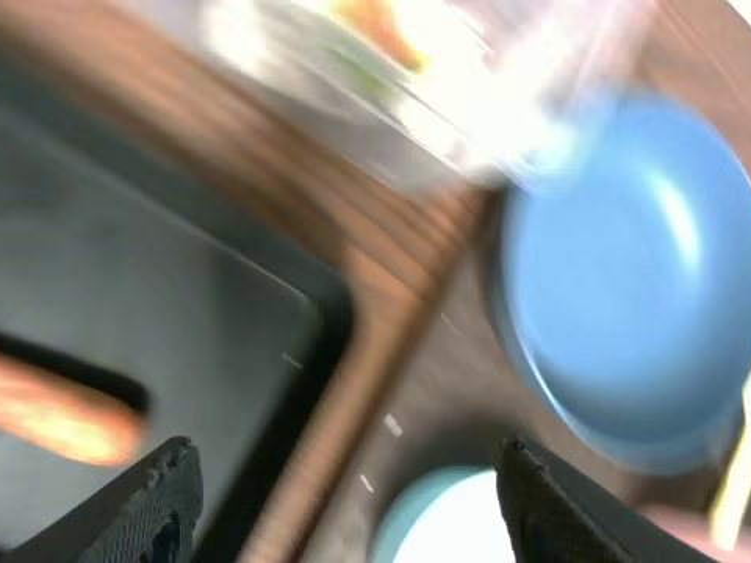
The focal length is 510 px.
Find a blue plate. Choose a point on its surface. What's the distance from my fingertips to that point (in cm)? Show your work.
Where the fingertips would meet: at (340, 462), depth ≈ 9.5 cm
Blue plate: at (639, 257), depth ≈ 33.3 cm
Ahead = object depth − fingertip depth = 33.3 − 9.5 = 23.8 cm
Right of the fingertips ≈ 19.4 cm
Down from the fingertips ≈ -5.0 cm
Total distance = √(ahead² + right² + down²) = √(23.8² + 19.4² + (-5.0)²) = 31.1 cm
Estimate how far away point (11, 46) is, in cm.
21.7
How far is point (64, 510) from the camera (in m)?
0.21
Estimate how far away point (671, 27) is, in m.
0.36
